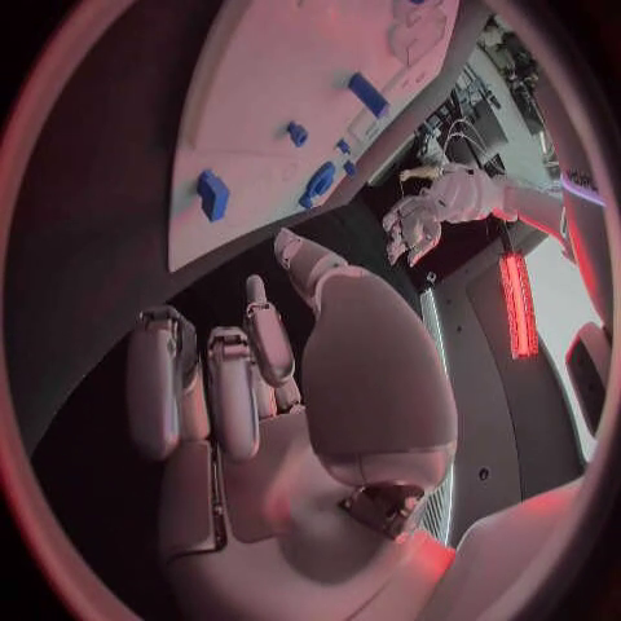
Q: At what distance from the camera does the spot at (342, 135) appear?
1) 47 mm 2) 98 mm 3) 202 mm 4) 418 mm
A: 3
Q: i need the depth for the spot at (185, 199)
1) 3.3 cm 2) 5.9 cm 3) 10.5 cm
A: 3
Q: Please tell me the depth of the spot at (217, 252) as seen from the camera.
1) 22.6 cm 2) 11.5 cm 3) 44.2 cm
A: 1
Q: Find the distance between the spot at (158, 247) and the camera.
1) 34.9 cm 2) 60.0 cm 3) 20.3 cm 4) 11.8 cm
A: 4
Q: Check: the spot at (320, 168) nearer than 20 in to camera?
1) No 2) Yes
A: 2
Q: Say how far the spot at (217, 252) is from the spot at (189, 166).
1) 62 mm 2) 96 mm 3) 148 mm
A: 3
